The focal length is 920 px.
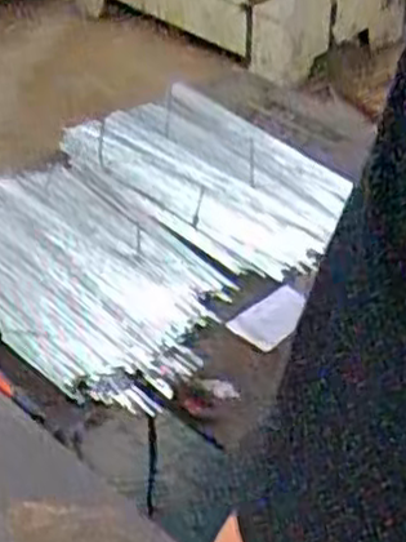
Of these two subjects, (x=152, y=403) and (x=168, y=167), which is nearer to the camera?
(x=152, y=403)

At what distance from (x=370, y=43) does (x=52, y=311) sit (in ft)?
6.585

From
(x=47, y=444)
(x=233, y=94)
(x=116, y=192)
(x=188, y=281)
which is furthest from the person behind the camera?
(x=233, y=94)

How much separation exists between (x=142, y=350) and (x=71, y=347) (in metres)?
0.070

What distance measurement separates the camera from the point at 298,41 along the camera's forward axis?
2.546 m

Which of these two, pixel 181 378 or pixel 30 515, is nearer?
pixel 30 515

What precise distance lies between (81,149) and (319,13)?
4.926 ft

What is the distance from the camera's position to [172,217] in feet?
3.554

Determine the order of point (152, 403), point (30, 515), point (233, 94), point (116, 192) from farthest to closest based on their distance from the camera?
point (233, 94), point (116, 192), point (152, 403), point (30, 515)

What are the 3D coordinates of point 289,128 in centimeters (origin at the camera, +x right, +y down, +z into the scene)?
(11.1, -18.5, 123.6)

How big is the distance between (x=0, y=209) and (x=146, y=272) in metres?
0.206

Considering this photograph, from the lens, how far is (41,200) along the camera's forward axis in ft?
3.601

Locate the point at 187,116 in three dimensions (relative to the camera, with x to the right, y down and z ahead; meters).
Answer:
(-0.021, -0.198, 1.212)

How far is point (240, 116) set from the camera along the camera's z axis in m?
1.235

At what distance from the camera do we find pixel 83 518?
1.937 ft

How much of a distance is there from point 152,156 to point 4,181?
0.186m

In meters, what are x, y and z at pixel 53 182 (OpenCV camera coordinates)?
(-0.183, -0.107, 1.124)

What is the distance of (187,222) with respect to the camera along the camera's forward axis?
3.547 ft

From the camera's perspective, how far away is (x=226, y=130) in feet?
3.912

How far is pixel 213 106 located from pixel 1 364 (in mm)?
503

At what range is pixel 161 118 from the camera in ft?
4.013

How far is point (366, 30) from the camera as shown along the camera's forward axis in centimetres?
264.7
